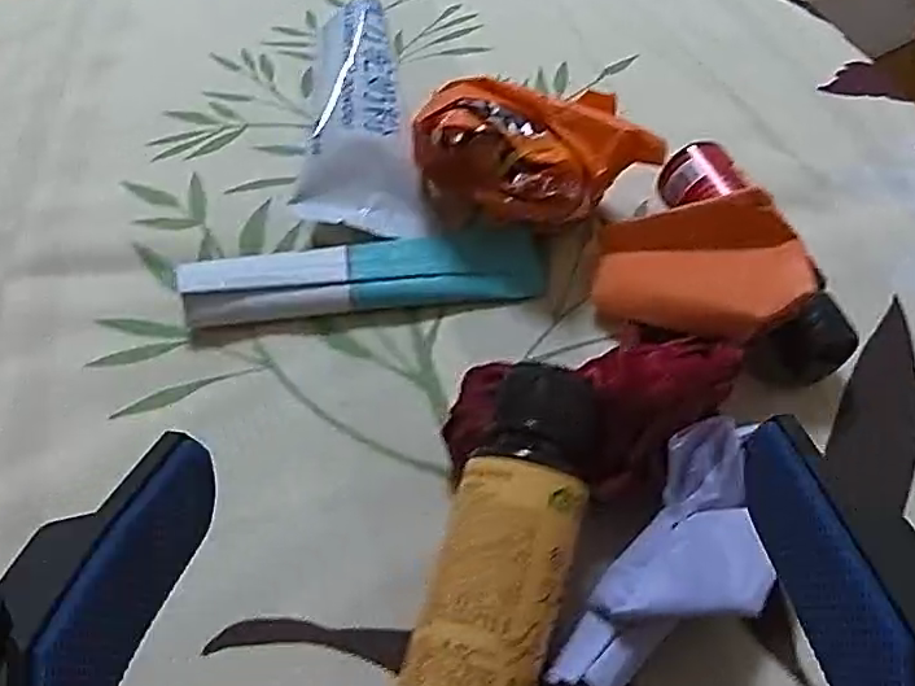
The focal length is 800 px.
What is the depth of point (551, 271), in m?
0.214
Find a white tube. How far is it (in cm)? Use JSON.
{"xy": [357, 109], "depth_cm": 23.0}
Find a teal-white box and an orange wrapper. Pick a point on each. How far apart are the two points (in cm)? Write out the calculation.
Teal-white box: pixel (357, 275), depth: about 20.1 cm
Orange wrapper: pixel (504, 145), depth: about 19.9 cm
Gap across the image: about 5.0 cm
Depth gap = 20.1 - 19.9 = 0.2 cm
Distance = sqrt(gap across the image^2 + depth gap^2) = sqrt(5.0^2 + 0.2^2) = 5.0 cm
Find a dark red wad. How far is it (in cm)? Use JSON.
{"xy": [646, 380], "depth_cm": 15.5}
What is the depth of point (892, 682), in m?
0.063
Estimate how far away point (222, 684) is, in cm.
13.4
